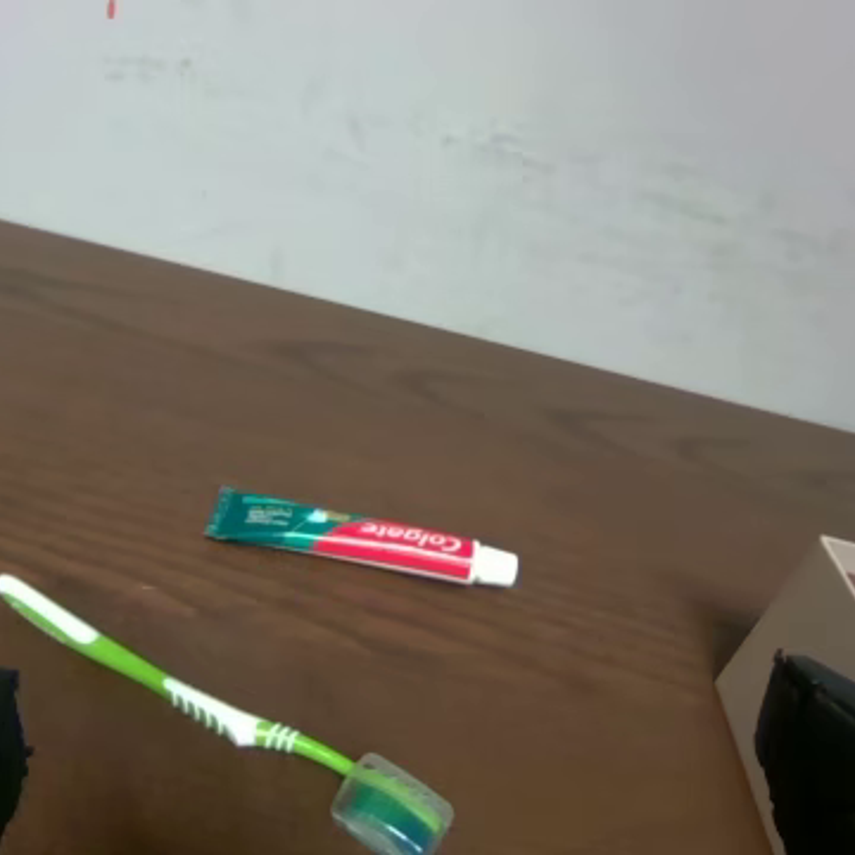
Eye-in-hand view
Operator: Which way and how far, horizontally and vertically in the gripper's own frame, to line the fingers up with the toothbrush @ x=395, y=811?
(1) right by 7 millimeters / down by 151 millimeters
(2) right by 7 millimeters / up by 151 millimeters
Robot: (1) right by 7 millimeters / down by 151 millimeters
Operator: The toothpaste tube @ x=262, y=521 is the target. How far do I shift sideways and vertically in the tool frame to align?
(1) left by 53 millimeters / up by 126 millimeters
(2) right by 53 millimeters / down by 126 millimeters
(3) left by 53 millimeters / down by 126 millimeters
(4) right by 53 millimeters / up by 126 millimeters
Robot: (3) left by 53 millimeters / down by 126 millimeters
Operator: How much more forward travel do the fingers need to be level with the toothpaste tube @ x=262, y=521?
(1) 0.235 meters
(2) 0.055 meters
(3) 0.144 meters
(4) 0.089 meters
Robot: (1) 0.235 meters
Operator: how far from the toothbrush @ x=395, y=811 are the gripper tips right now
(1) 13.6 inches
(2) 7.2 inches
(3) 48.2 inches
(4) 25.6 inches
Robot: (2) 7.2 inches
